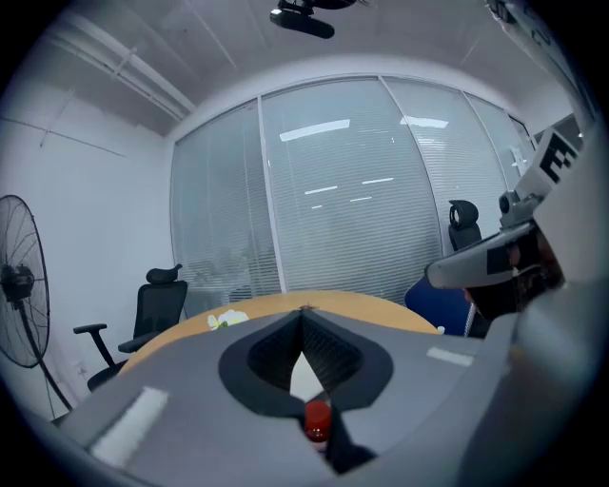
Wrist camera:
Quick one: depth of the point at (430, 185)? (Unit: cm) ~76.2 cm
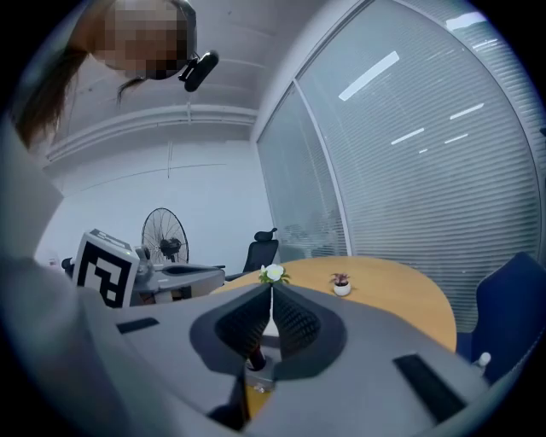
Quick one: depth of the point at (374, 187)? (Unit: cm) ~61.4 cm
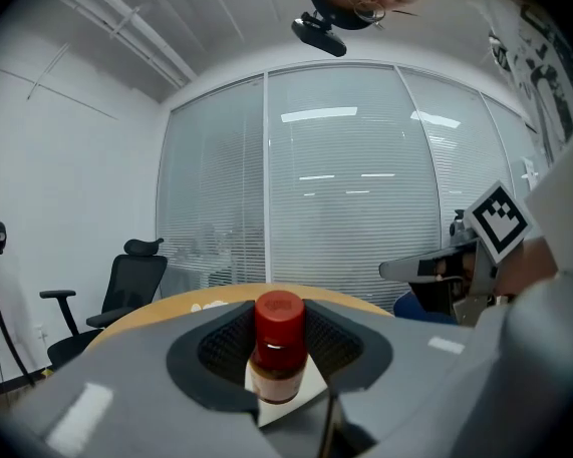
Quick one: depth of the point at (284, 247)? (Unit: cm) ~91.5 cm
